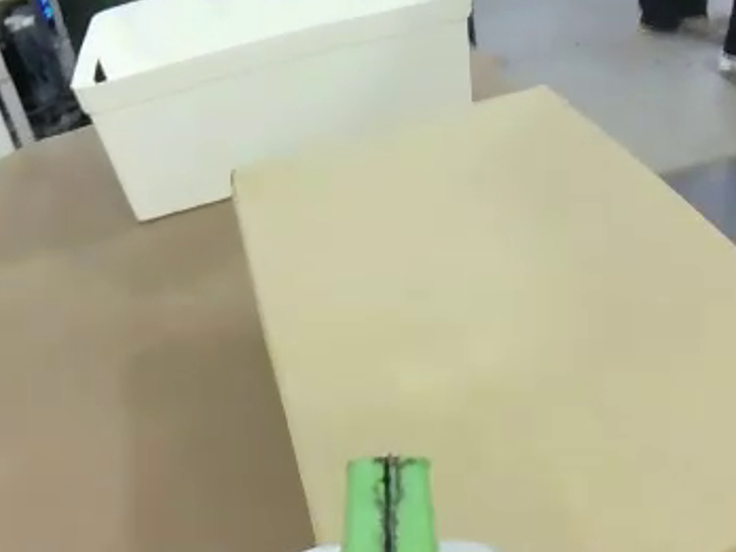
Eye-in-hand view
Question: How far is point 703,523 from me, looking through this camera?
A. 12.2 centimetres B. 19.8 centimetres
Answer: B

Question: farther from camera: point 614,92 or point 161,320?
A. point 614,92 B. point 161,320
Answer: A

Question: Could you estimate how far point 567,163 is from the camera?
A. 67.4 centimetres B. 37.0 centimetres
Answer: B

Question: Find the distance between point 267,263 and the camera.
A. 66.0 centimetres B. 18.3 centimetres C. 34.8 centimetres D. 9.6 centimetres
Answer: C

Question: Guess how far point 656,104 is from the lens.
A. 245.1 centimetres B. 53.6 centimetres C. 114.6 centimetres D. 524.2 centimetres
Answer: A

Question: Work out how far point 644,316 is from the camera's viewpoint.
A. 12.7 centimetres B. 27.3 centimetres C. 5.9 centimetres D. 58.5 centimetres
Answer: B

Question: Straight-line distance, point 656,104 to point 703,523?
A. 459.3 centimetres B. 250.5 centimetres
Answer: B

